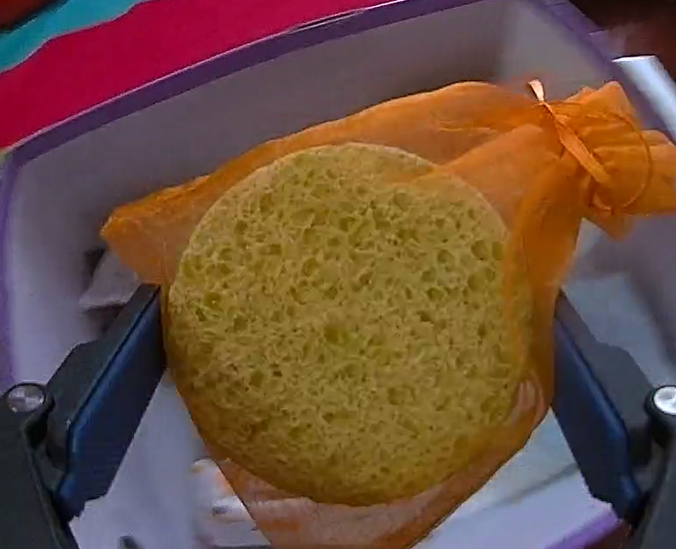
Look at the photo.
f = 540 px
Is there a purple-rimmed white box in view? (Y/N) Y
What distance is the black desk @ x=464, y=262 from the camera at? I can't tell, because I don't see any black desk.
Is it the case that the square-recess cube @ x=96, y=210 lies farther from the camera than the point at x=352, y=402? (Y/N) I can't spot any square-recess cube.
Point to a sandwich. I can't find the sandwich in this picture.
